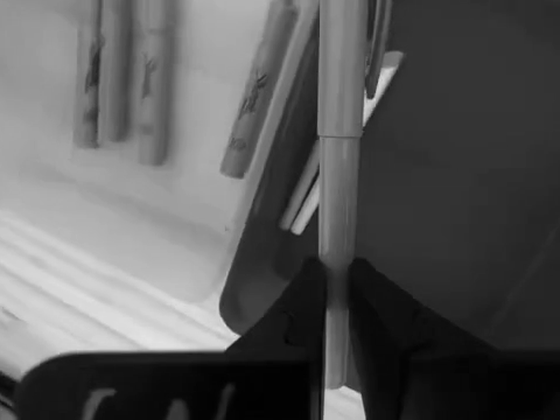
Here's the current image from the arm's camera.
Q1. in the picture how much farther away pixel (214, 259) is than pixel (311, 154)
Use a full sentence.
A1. Taking pixel (311, 154) as the reference, pixel (214, 259) is farther away by 5.5 cm.

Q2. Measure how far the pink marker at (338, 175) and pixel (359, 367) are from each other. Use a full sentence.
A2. The pink marker at (338, 175) and pixel (359, 367) sit about 4.6 cm from each other.

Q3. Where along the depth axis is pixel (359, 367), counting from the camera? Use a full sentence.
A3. From the lens, pixel (359, 367) is about 8.7 cm away.

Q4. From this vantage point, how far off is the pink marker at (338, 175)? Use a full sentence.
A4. The pink marker at (338, 175) sits 9.3 cm from the camera.

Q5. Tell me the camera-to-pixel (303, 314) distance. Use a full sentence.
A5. From where the picture was taken, pixel (303, 314) is about 7.0 cm away.

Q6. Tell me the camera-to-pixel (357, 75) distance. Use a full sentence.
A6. From the lens, pixel (357, 75) is about 8.6 cm away.

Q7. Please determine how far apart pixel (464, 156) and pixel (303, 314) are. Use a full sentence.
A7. The distance of pixel (464, 156) from pixel (303, 314) is about 20.4 cm.

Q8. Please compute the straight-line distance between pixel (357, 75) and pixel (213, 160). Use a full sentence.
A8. Measured point to point, pixel (357, 75) and pixel (213, 160) are 20.9 cm apart.

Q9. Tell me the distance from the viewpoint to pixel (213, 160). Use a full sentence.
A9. Seen from the camera, pixel (213, 160) lies at a depth of 28.3 cm.

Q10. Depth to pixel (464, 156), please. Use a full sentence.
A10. Relative to the camera, pixel (464, 156) sits at a depth of 23.2 cm.

